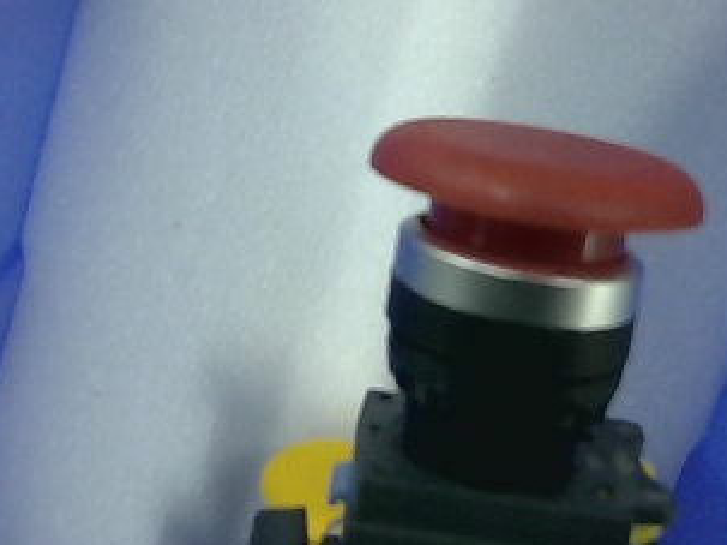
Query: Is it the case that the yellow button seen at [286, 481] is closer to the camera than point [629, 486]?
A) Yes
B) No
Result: B) No
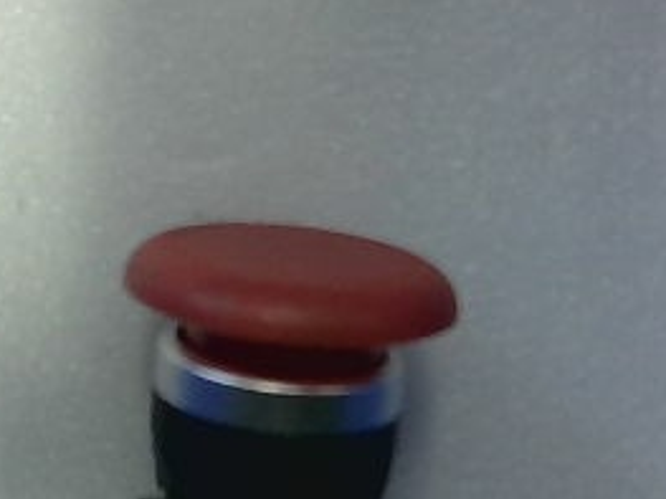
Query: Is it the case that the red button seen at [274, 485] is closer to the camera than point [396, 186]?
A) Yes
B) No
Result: A) Yes
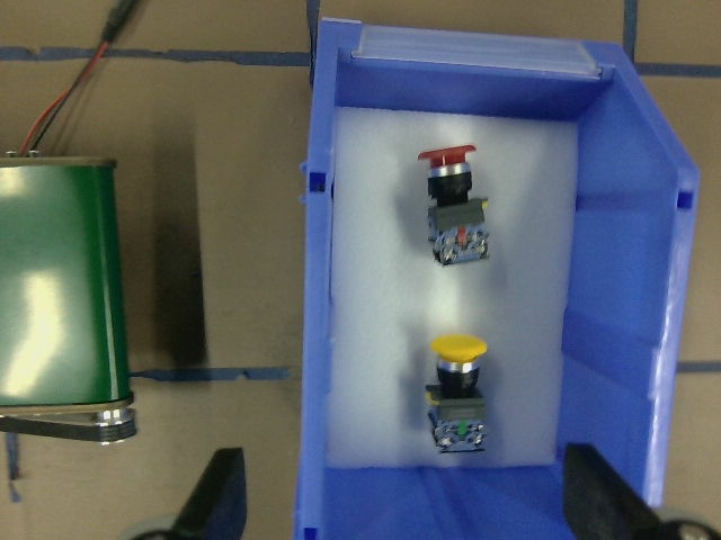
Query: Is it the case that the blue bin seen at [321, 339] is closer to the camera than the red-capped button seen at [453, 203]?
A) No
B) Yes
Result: B) Yes
